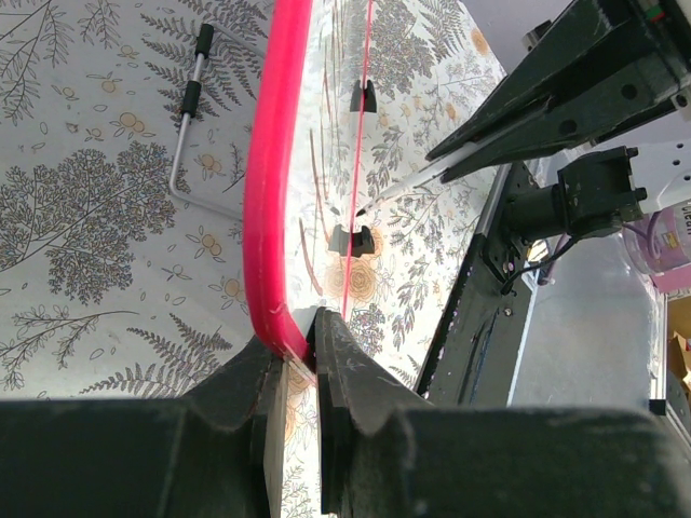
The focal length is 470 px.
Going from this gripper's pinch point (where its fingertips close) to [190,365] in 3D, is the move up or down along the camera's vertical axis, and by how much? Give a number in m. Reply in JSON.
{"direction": "down", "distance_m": 0.048}

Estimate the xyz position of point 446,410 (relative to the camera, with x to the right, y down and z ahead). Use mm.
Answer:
(7, 11, 34)

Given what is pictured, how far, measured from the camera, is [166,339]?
0.285 meters

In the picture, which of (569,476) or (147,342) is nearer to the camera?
(569,476)

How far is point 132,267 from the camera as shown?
0.280 meters

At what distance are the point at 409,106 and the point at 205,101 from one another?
264mm

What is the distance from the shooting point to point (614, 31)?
0.701 feet

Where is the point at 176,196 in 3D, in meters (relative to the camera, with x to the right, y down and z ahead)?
(-0.116, -0.042, 0.310)

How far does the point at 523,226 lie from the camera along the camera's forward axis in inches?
23.22

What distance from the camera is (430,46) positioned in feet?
1.928

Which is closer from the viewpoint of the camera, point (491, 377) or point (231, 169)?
point (231, 169)

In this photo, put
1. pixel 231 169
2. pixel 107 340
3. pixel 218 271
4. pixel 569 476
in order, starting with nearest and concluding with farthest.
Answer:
pixel 569 476 < pixel 107 340 < pixel 218 271 < pixel 231 169

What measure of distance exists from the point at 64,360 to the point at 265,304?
217 millimetres

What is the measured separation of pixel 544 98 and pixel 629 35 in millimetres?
49

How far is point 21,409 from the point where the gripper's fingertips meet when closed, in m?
0.118

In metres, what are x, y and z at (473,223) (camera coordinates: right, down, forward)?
(0.151, -0.042, 0.566)

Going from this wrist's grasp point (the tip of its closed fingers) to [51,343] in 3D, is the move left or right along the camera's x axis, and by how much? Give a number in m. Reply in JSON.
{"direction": "left", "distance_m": 0.148}

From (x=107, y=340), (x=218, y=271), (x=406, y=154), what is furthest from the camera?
(x=406, y=154)

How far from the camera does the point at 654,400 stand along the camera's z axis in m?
0.830

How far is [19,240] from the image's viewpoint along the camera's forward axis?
241 mm

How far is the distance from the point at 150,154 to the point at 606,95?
26.4cm

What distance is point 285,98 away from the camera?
79mm

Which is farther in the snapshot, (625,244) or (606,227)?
(625,244)

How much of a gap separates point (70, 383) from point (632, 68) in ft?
1.033

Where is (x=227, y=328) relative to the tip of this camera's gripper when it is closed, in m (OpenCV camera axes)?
(-0.069, 0.028, 0.167)

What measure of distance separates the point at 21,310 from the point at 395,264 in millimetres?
311

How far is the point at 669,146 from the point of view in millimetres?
489
